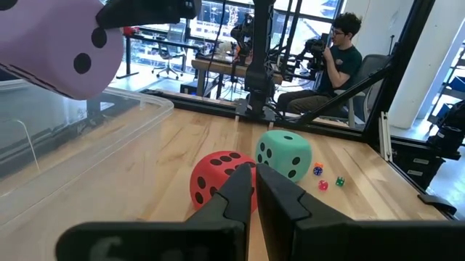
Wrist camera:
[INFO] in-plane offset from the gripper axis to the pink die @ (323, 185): 16.1 centimetres to the right, 19.2 centimetres down
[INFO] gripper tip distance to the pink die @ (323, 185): 38.5 centimetres
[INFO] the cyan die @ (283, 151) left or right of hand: Right
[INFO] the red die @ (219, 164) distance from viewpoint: 31.4 centimetres
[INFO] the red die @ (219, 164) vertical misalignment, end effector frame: 9.1 centimetres down
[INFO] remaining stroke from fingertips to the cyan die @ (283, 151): 28.0 centimetres
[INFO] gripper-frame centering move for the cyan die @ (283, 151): 7.6 centimetres to the right, 11.7 centimetres down
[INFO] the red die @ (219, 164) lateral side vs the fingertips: Left
